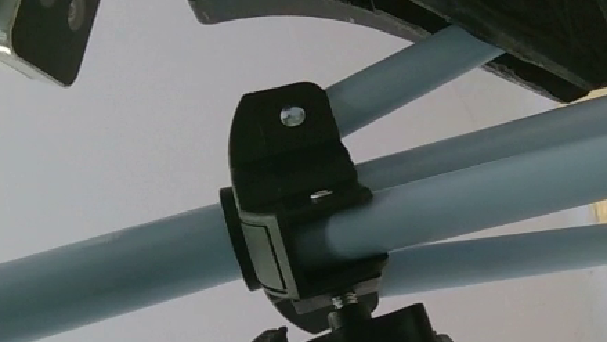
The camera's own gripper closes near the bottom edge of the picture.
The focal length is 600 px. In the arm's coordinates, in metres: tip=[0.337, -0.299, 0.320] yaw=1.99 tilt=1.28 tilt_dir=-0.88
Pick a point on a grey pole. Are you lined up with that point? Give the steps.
Grey pole: at (488, 259)
Spot straight below the gripper: (565, 279)
Offset right in the image ≈ -0.008 m
Offset up in the image ≈ 0.008 m
Image right, in the arm's axes = (cos(yaw), sin(yaw)) = (cos(1.99), sin(1.99)) = (-0.407, 0.913)
Image up, in the arm's axes = (-sin(yaw), cos(yaw)) = (-0.913, -0.407)
Move = offset right · image right + offset up · image up = -0.008 · (-0.407, 0.913) + 0.008 · (-0.913, -0.407) = (-0.004, -0.011) m
Target = tip + move = (0.337, -0.299) + (-0.004, -0.011) = (0.333, -0.310) m
Distance to move = √((-0.004)² + (-0.011)²) = 0.012 m
Lined up (within 0.02 m)? 0.012 < 0.02, so yes
